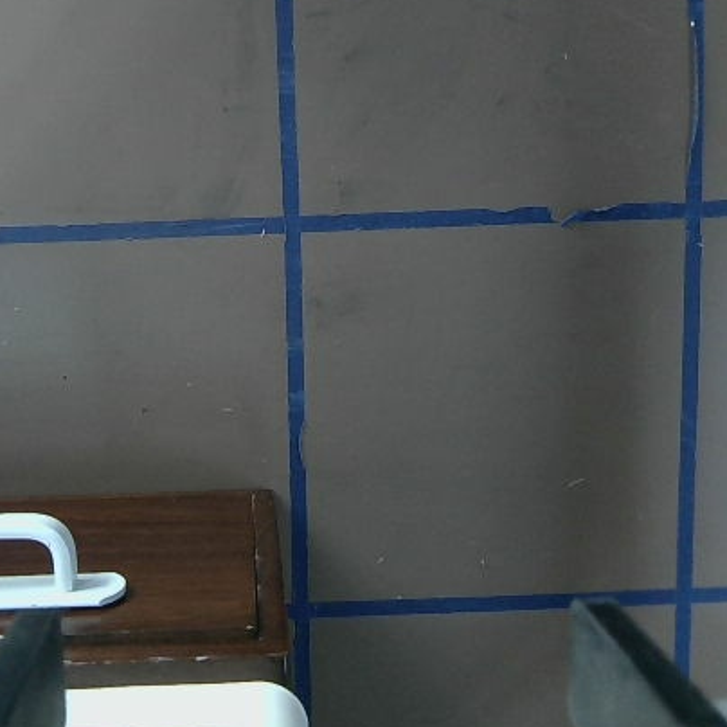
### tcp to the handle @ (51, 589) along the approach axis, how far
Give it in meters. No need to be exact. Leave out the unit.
0.18

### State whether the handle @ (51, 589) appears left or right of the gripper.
left

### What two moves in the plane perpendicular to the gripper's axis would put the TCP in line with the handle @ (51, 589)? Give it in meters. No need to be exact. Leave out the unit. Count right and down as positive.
(-0.10, 0.07)

